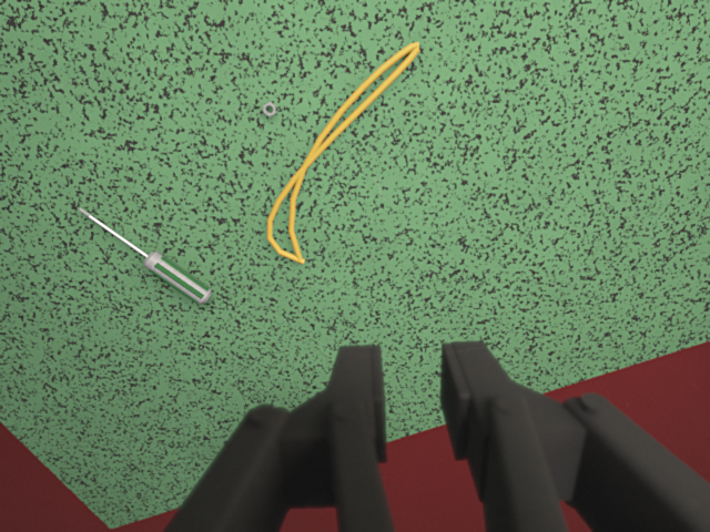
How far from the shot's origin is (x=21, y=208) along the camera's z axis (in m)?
0.38

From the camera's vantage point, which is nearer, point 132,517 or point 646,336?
point 646,336

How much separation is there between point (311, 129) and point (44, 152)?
23.0 centimetres

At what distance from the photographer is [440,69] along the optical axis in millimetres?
341

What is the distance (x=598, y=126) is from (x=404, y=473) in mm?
1785

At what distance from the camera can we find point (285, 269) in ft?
1.35

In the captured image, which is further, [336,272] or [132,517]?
[132,517]

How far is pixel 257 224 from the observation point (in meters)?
0.39

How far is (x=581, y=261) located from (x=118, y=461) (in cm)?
57.6

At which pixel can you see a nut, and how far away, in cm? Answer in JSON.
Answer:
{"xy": [272, 105], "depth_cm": 34.5}

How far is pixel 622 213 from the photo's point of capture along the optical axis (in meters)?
0.40

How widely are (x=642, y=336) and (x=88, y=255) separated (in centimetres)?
57.2

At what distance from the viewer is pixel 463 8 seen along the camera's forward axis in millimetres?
324

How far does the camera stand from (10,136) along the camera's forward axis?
0.36m

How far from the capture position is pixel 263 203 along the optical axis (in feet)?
1.26

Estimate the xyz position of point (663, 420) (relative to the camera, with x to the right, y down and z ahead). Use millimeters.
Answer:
(1264, 633, 1728)

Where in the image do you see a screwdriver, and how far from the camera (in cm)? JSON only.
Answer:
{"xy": [168, 270], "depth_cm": 39.1}

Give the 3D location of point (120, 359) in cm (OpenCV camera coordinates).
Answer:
(-25.2, 10.1, 45.3)

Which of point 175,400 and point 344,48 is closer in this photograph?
point 344,48
